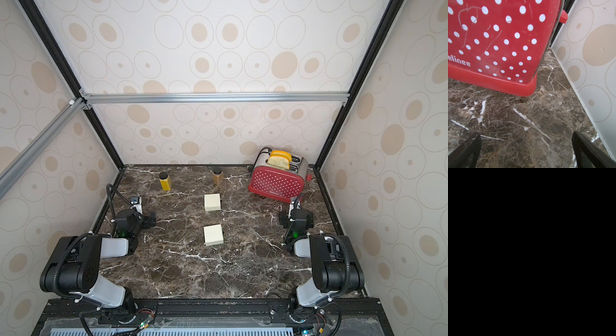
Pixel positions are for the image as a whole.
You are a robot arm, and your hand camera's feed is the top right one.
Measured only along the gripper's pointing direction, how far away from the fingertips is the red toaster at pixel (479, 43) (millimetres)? 67 millimetres
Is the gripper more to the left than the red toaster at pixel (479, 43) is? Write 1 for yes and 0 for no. 0
